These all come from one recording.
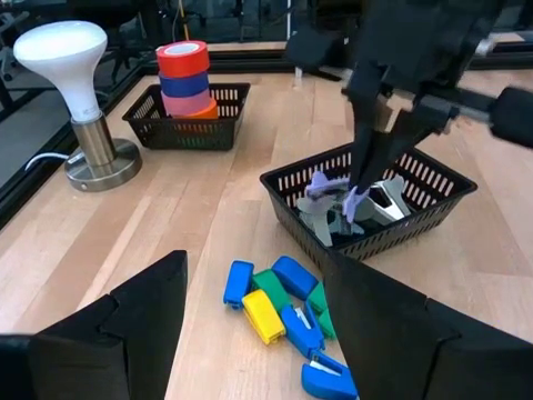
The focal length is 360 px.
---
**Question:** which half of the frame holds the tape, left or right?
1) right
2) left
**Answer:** 2

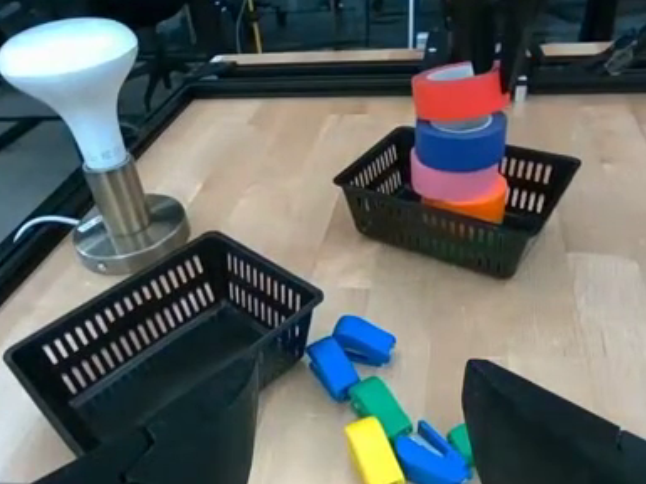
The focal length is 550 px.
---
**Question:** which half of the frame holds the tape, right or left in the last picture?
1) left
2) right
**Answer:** 2

